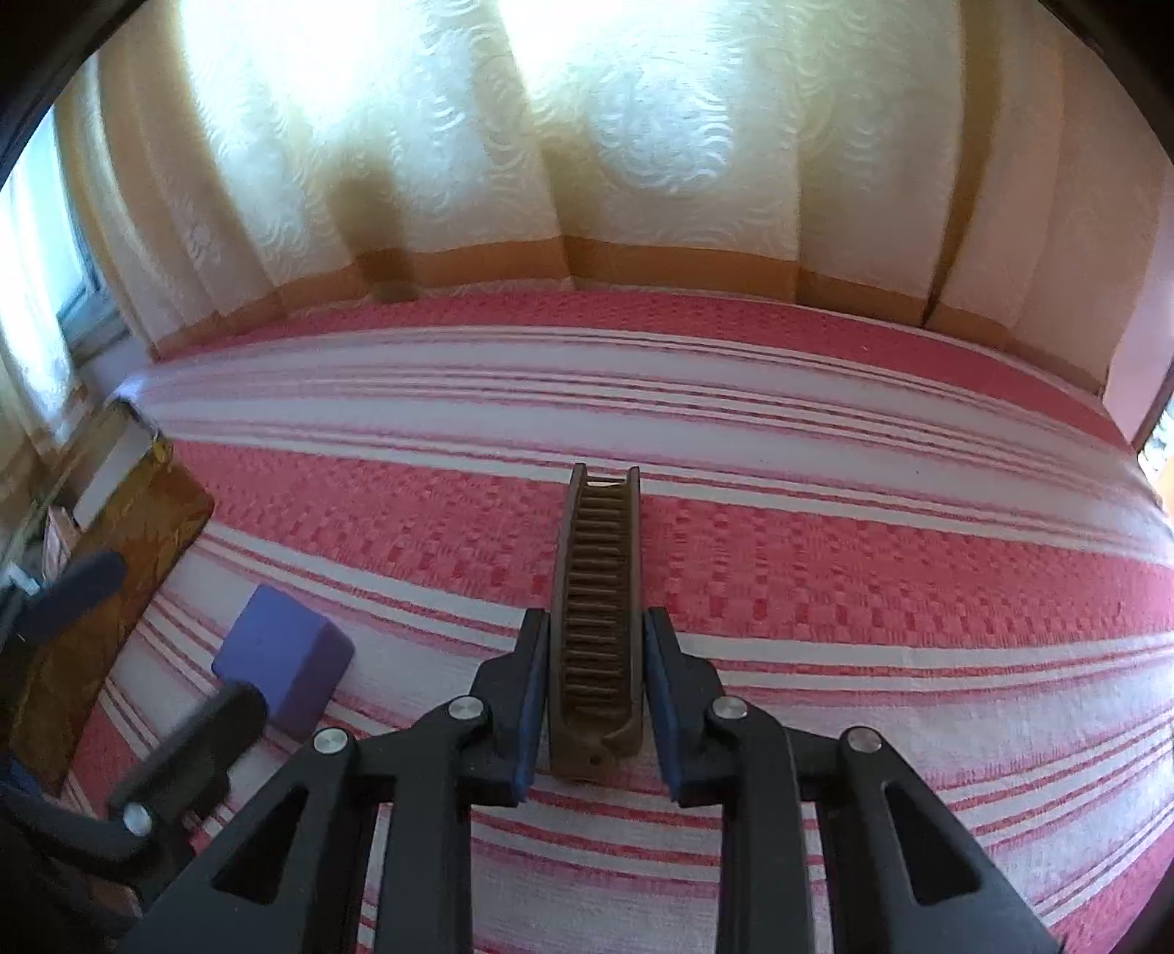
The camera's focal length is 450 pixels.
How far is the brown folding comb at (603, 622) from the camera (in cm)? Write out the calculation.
True size: about 2.3 cm
Edges: (550, 621), (641, 623)
Size in pixels = sqrt((641 - 550)^2 + (623 - 621)^2) = 91 px
Depth = focal length * true size / size in pixels = 450 * 2.3 / 91 = 11.4 cm
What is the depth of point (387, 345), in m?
0.256
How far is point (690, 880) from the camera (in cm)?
8.2
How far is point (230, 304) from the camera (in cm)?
29.2
